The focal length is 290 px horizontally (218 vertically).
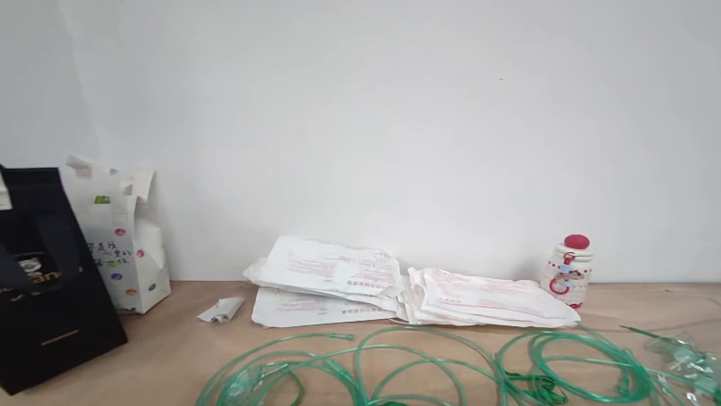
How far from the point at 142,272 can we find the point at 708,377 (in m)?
0.85

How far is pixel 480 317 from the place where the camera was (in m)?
0.42

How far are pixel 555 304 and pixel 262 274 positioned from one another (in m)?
0.50

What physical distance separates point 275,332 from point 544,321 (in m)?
0.42

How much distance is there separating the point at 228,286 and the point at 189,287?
77 mm

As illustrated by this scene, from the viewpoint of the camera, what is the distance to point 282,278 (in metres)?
0.48

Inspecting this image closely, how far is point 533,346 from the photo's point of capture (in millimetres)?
404

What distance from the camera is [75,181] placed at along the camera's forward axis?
19.10 inches

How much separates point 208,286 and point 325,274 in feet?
1.00

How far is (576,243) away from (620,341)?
21.2 cm

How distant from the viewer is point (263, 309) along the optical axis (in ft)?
1.59

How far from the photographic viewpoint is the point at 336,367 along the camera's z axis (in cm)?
37.1

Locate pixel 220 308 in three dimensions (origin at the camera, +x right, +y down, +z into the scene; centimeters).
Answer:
(-24.1, 24.4, 51.5)

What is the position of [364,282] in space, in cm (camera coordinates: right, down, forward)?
(0.9, 18.0, 48.8)

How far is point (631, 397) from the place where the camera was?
1.037ft

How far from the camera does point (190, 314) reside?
511 mm

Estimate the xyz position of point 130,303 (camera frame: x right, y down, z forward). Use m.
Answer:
(-0.375, 0.220, 0.500)

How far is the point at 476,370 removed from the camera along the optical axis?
0.36 m
